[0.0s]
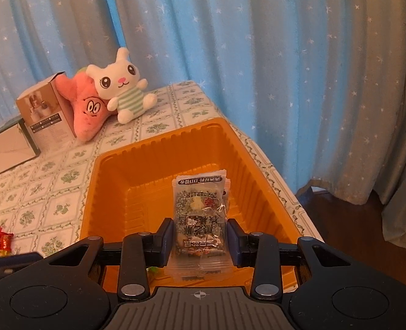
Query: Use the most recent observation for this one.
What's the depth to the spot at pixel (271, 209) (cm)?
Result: 21.0 cm, roughly.
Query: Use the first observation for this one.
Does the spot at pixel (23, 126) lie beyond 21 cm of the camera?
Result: Yep.
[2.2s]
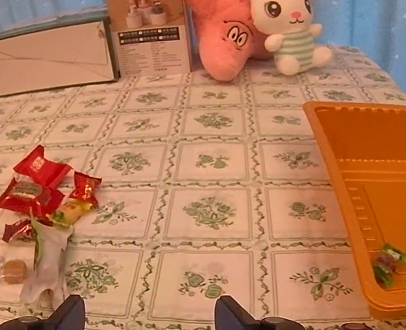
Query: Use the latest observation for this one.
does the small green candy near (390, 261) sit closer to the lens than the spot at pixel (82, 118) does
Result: Yep.
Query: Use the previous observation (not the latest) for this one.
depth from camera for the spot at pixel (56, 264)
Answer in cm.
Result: The spot at pixel (56, 264) sits about 6.5 cm away.
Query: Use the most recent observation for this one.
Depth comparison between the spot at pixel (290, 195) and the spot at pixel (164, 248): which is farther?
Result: The spot at pixel (290, 195) is deeper.
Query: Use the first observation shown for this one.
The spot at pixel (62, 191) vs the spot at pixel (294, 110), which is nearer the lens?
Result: The nearer one is the spot at pixel (62, 191).
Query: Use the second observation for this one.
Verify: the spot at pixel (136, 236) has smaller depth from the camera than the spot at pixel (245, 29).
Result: Yep.
